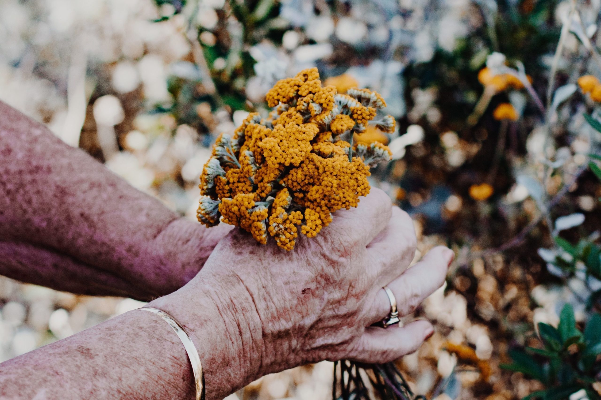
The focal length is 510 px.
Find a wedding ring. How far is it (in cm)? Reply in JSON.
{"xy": [392, 310], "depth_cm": 27.3}
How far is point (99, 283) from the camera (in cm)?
32.7
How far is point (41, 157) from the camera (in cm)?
30.8
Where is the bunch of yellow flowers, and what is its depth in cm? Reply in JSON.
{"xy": [294, 162], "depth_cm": 22.2}
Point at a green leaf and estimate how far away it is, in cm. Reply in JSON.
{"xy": [526, 366], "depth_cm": 33.9}
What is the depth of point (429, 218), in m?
0.499
